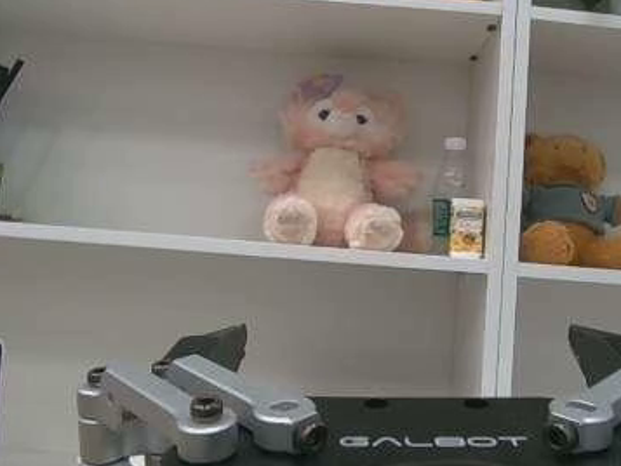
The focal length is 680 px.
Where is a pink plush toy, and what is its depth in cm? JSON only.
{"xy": [333, 186], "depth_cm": 96.7}
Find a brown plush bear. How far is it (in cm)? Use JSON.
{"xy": [567, 219], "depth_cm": 99.5}
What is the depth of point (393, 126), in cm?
104.9
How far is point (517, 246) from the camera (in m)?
0.88
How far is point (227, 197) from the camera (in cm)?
110.2
